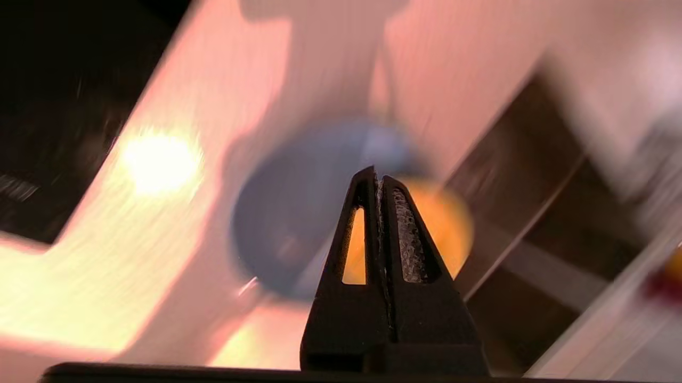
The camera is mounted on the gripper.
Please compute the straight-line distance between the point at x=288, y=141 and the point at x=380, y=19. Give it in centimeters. Around 13 cm.
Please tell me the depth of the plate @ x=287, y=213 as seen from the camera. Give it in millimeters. Around 335 mm.
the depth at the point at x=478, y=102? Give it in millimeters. Around 358 mm.
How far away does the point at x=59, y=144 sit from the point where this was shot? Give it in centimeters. Around 26 cm.
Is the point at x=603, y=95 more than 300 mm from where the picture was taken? Yep.
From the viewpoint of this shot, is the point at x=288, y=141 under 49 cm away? Yep.
